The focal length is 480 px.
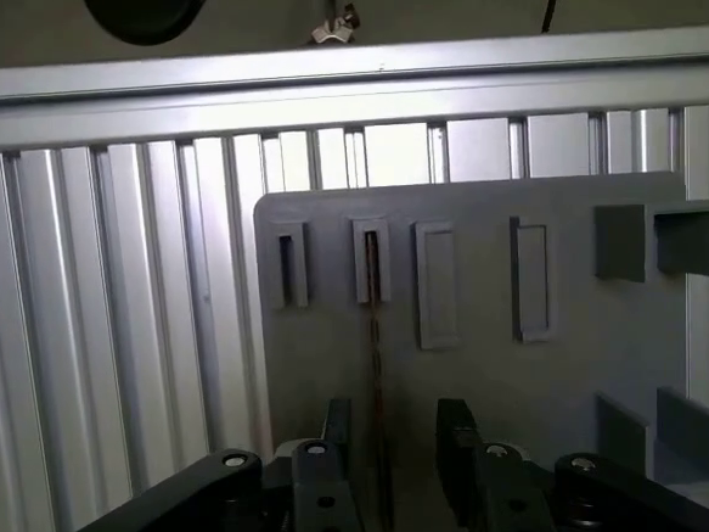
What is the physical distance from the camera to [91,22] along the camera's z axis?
0.97 m

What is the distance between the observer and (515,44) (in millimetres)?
228

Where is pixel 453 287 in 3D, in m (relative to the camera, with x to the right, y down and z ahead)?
(0.045, 0.010, 0.221)

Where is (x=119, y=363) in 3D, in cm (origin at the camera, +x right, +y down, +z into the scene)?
(-11.5, 4.8, 23.4)

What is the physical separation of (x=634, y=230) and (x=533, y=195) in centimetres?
4.6

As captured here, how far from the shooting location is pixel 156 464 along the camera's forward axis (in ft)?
0.78

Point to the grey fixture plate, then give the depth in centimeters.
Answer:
(550, 373), 23.4 centimeters

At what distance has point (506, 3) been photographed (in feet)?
3.26

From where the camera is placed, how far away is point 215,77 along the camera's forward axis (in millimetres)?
223

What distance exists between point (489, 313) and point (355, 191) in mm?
86

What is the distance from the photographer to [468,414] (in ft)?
0.46

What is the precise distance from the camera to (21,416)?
23.2cm

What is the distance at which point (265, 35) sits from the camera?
0.98 meters

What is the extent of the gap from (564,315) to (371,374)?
0.10 m

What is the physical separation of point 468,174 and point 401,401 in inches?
4.48
